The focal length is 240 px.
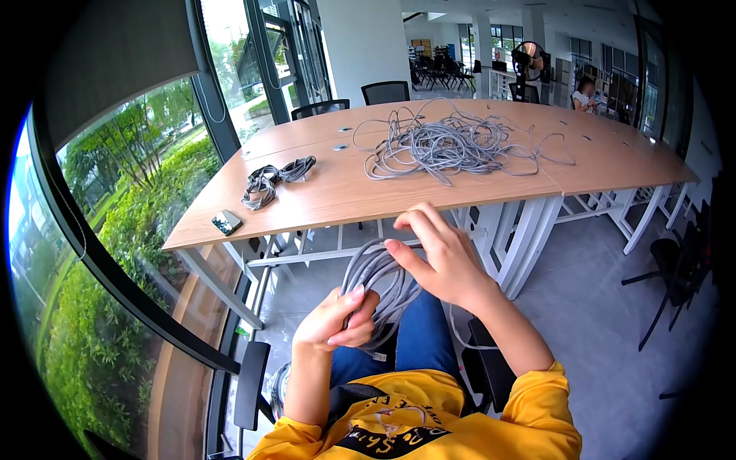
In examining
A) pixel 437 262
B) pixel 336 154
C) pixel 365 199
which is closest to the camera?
pixel 437 262

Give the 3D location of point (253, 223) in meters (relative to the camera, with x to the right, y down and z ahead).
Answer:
(-0.343, -0.021, 0.644)

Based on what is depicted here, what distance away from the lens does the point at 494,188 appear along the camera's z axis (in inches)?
23.84

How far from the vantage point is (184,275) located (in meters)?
1.250

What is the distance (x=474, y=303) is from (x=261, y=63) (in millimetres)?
2788

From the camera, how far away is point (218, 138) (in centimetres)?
120.5

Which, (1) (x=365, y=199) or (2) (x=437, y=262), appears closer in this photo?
(2) (x=437, y=262)

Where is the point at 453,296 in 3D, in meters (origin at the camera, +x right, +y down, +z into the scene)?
(0.088, 0.068, 0.227)

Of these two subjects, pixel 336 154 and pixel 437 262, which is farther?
pixel 336 154

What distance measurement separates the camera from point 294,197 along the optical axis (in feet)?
2.327

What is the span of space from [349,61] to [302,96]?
1.820 meters

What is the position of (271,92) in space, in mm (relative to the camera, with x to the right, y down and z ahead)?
(-1058, -1507, 2101)

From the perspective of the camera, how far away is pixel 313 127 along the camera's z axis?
1528 millimetres

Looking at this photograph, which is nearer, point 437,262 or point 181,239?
point 437,262

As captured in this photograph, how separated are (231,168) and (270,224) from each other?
2.222 feet

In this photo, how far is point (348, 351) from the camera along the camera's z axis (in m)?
0.523

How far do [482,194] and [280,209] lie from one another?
22.98 inches

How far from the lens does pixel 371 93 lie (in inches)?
80.46

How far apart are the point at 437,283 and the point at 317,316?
12.7 centimetres

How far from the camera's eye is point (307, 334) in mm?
236

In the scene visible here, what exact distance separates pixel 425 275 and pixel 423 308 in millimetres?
415

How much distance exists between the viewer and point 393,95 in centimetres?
209.5

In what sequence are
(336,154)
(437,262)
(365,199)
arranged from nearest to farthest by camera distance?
(437,262)
(365,199)
(336,154)
